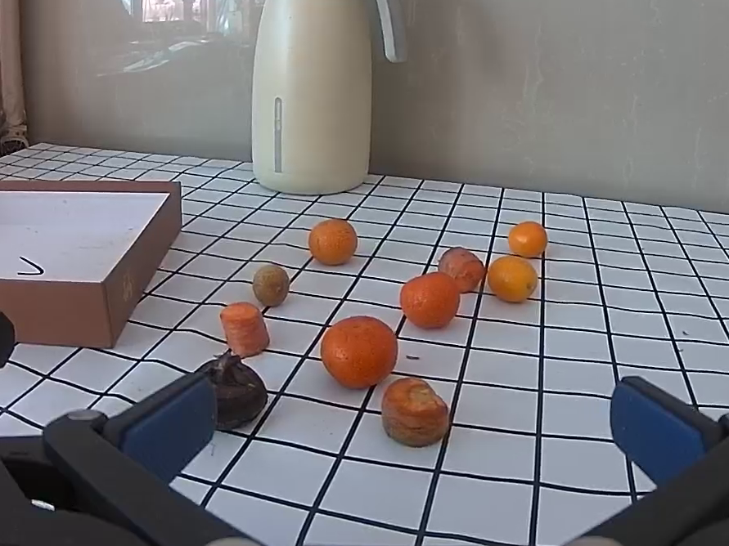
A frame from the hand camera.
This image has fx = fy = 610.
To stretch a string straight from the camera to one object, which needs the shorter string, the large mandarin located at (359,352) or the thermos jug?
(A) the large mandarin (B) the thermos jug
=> (A) the large mandarin
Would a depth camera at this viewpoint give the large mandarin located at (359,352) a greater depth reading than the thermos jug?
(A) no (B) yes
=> (A) no
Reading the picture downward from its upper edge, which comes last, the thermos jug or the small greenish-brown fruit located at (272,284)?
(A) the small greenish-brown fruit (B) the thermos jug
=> (A) the small greenish-brown fruit
